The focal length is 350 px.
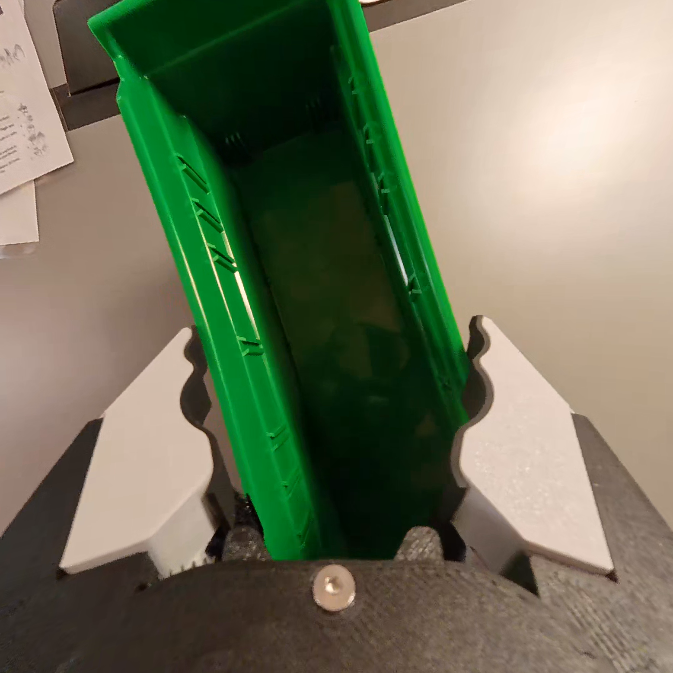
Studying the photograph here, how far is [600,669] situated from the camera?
0.136 feet

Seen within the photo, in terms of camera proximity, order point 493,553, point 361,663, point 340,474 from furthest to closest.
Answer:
point 340,474
point 493,553
point 361,663

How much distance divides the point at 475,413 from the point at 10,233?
0.480 m

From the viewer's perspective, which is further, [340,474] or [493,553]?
[340,474]

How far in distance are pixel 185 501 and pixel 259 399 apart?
9.9cm

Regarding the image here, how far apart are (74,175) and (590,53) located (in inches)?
18.87

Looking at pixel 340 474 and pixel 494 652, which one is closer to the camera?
pixel 494 652

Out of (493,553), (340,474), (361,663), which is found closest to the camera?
(361,663)

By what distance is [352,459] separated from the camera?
0.221 m

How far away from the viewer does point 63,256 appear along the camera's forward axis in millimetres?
356

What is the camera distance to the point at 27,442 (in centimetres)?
35.5

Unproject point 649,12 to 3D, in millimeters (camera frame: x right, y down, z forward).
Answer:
(248, -255, 293)

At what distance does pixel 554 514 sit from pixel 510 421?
23 millimetres

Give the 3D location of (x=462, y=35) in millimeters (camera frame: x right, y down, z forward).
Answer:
(107, -255, 312)

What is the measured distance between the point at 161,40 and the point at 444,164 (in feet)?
0.748

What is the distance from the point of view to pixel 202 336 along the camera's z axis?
0.141 meters

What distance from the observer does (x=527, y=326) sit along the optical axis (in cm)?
29.6

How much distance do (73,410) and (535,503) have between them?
421mm

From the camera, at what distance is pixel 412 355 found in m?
0.217

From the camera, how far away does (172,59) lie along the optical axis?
0.550 ft

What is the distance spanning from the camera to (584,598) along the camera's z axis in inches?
2.01

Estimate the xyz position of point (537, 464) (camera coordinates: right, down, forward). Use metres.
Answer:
(0.042, 0.027, 0.072)
